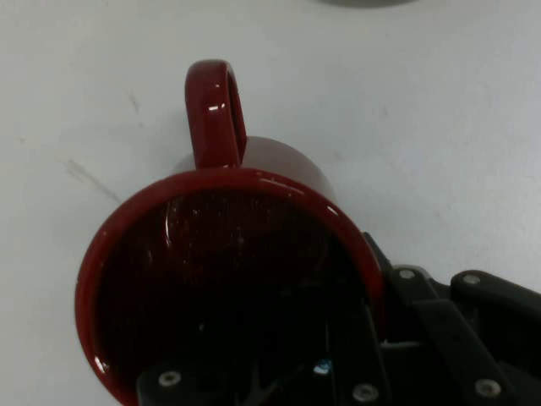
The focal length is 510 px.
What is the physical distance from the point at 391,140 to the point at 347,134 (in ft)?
0.070

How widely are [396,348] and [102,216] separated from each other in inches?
8.03

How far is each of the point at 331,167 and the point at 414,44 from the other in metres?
0.070

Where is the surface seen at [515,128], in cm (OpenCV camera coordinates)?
(11.1, -3.3, 23.5)

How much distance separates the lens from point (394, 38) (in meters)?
0.248

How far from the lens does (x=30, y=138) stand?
0.289 metres

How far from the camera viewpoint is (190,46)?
0.270m

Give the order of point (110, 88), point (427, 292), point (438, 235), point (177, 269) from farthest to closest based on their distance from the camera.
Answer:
point (110, 88), point (438, 235), point (177, 269), point (427, 292)

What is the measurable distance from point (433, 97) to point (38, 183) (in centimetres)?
21.4

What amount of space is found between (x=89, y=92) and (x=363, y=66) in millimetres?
148

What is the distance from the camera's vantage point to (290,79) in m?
0.258

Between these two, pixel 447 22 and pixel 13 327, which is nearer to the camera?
pixel 447 22

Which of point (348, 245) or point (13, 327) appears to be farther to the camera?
point (13, 327)

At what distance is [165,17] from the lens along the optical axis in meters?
0.273

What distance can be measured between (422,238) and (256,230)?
0.087m

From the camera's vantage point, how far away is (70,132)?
0.930 feet

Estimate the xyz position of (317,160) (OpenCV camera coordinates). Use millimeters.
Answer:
(23, -21, 254)

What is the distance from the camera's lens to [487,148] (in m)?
0.238

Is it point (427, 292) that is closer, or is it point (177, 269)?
point (427, 292)

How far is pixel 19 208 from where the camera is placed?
29.0cm

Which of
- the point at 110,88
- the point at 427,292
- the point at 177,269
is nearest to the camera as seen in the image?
the point at 427,292

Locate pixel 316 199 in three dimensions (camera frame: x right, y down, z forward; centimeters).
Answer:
(1.2, -0.1, 13.9)

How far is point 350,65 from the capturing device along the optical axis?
0.252 metres
